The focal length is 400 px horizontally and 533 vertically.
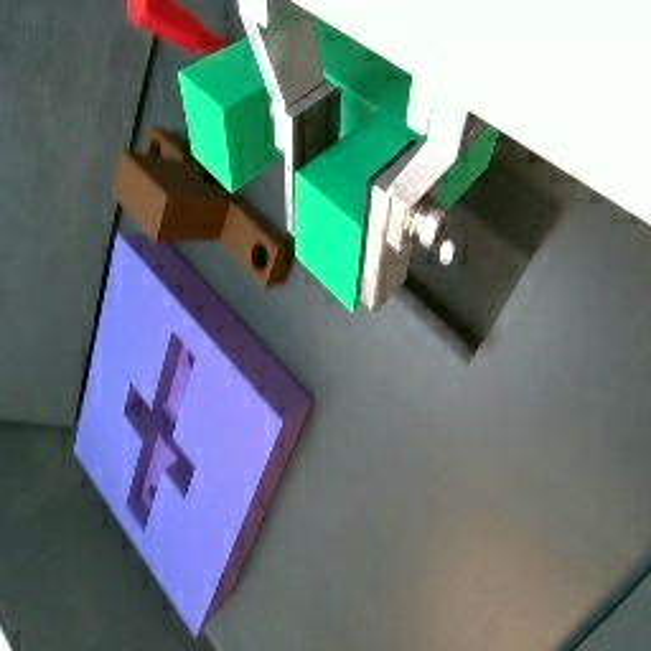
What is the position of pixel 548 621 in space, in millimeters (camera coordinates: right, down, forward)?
(172, 165, 295)

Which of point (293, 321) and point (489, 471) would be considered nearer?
point (489, 471)

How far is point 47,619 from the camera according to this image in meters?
0.444

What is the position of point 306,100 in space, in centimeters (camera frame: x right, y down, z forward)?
(-0.4, -5.8, 13.5)

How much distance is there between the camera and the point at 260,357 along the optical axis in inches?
14.67

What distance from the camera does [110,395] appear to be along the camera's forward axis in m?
0.437

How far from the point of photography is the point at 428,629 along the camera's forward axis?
343 mm

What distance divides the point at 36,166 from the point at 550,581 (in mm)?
565

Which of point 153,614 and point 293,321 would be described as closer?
point 293,321

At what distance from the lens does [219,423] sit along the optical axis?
0.360 metres

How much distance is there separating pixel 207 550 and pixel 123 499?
0.129m

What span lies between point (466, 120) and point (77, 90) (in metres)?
0.451

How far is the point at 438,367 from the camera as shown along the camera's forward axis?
31.3 centimetres

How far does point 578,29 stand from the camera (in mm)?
58

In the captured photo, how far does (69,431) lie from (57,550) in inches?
5.35

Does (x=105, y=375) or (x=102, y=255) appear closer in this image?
(x=105, y=375)

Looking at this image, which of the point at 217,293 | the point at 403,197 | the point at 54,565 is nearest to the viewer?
the point at 403,197

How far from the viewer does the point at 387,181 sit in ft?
0.375

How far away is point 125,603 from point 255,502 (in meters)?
0.251

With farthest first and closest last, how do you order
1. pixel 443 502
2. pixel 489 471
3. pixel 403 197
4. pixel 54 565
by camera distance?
pixel 54 565
pixel 443 502
pixel 489 471
pixel 403 197

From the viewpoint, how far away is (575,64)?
60mm

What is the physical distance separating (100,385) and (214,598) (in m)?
0.215

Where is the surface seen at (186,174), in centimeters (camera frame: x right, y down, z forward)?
(-11.6, -10.2, 35.1)
